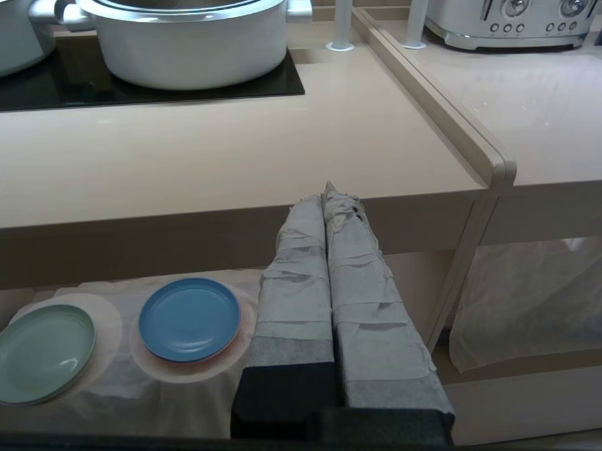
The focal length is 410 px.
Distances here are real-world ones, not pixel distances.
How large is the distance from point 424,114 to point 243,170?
0.28 meters

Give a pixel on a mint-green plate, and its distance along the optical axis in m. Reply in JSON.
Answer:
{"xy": [37, 354], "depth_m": 0.708}

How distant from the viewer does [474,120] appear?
0.51 meters

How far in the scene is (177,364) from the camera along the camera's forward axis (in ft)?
2.30

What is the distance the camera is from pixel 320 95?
610 mm

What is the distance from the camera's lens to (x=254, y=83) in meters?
0.64

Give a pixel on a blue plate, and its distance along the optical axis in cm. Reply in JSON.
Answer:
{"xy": [189, 319], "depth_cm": 77.1}

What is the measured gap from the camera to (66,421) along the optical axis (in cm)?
65.5

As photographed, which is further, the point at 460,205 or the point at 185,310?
the point at 185,310

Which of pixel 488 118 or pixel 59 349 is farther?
pixel 59 349

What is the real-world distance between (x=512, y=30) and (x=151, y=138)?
0.68 metres

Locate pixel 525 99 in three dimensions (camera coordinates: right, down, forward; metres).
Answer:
(0.342, -0.192, 0.618)

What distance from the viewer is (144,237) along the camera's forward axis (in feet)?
1.34

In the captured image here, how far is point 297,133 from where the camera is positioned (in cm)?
52.2

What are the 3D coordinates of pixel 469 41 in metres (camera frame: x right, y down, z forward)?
(0.317, -0.347, 0.762)

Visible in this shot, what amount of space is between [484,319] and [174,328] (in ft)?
1.96

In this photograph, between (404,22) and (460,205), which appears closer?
(460,205)

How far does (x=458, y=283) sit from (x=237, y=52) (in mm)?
459

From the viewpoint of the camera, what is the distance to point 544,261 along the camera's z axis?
717 mm
